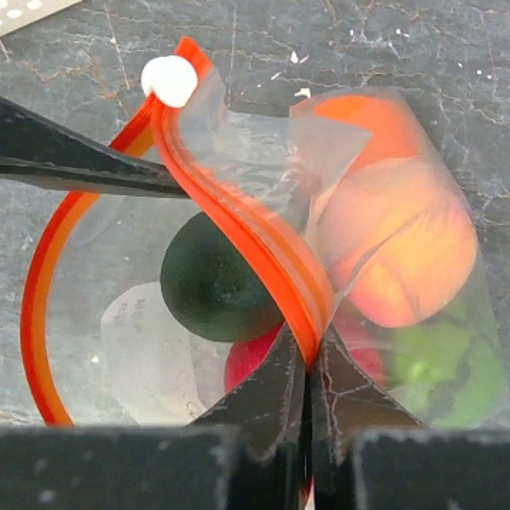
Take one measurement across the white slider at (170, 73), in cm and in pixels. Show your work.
Real span ≈ 1.5 cm
Opposite edges: (160, 100), (178, 56)
Span in pixels = √((178 - 160)² + (100 - 56)²) = 48 px
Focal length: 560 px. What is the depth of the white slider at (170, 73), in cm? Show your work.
Distance from the camera = focal length × real span / span in pixels = 560 × 1.5 / 48 = 17.5 cm
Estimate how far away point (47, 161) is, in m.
0.134
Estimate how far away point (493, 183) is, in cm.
37.0
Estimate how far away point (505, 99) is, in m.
0.370
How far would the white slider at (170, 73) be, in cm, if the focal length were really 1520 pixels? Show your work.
Distance from the camera = focal length × real span / span in pixels = 1520 × 1.5 / 48 = 47.5 cm
